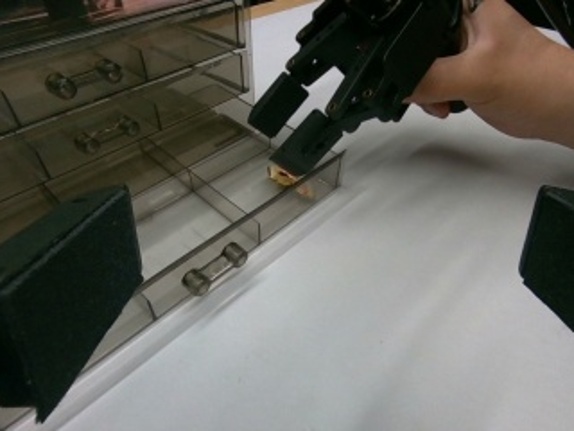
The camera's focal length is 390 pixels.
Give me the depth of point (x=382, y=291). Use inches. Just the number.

8.3

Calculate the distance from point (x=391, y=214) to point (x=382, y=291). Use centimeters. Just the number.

6.4

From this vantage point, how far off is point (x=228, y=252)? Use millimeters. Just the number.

208

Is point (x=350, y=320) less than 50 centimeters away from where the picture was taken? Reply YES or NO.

YES

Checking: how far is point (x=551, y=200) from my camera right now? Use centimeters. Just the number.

7.6

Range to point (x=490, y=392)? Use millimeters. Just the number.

170

